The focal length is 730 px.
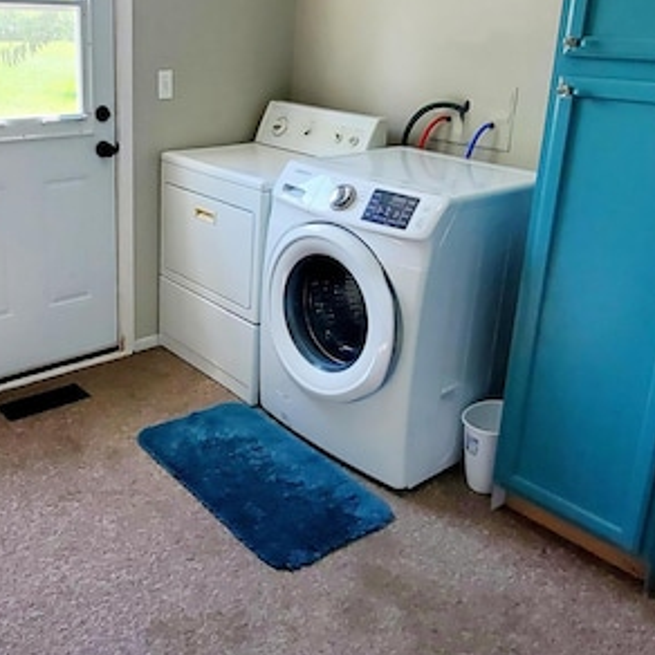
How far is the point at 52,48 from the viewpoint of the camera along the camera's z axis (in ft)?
7.87

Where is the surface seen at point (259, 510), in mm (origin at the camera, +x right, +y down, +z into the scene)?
(-217, 524, 2235)

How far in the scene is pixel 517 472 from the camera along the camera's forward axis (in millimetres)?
2312

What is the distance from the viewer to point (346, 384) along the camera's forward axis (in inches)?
91.2

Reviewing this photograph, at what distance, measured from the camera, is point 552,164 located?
196 centimetres

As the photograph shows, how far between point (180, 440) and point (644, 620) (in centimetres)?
139

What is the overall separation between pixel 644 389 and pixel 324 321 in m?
0.96

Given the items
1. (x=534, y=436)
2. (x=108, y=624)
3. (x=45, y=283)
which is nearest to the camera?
(x=108, y=624)

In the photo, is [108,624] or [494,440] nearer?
[108,624]

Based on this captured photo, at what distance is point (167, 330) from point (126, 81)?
107 centimetres

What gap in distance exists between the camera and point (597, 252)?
196 cm

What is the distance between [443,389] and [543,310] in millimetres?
410

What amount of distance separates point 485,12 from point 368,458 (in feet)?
5.20

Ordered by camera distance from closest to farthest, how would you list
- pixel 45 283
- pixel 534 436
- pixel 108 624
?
pixel 108 624, pixel 534 436, pixel 45 283

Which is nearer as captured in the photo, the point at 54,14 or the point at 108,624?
the point at 108,624

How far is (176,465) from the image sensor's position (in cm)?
239

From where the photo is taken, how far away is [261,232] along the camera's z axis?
8.31 feet

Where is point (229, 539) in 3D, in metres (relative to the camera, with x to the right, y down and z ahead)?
(-0.29, 0.58, 2.12)

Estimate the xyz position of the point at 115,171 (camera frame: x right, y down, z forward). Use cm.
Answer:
(-84, -62, 276)

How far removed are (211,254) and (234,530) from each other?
1053mm

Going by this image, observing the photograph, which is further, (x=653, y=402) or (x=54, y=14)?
(x=54, y=14)

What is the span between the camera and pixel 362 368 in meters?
2.26

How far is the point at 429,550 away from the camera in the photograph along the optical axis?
219 centimetres
